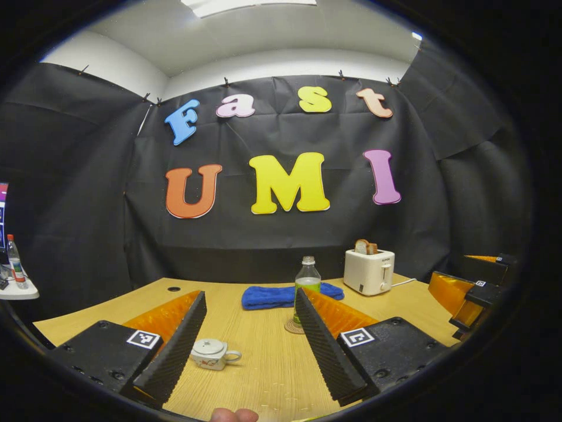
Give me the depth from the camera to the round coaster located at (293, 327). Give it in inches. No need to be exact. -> 15 inches
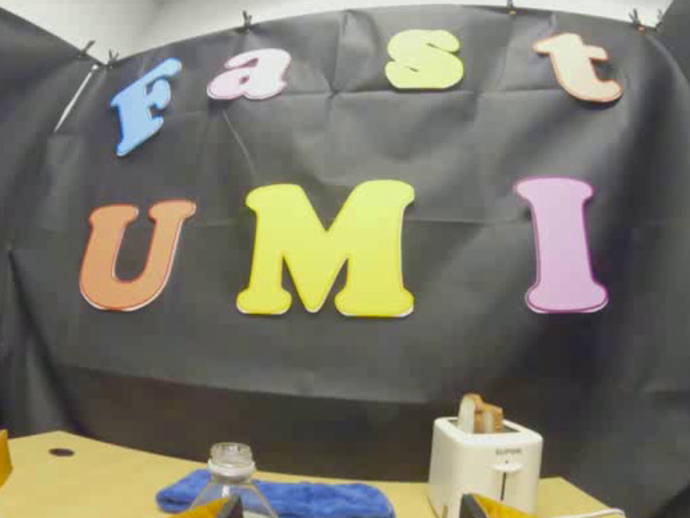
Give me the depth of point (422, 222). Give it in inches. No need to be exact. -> 33 inches
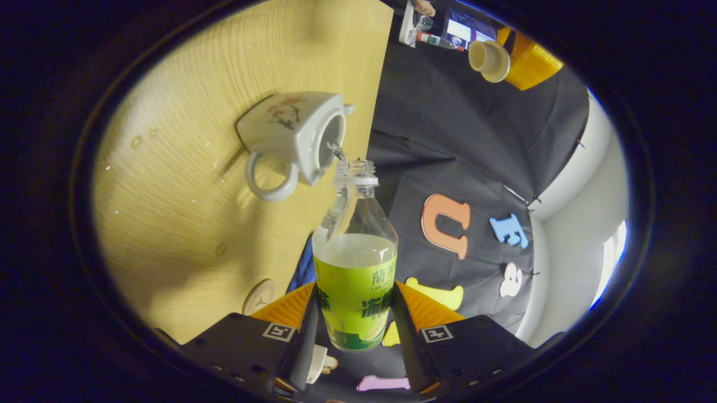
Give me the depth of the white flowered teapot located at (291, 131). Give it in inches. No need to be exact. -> 4 inches
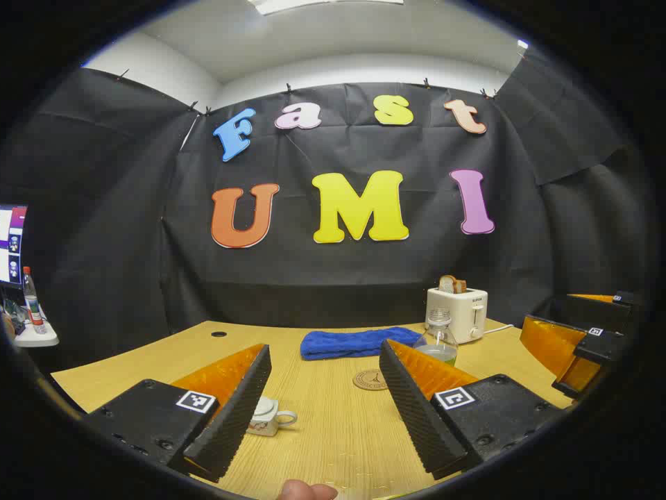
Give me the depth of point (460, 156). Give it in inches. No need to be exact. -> 30 inches
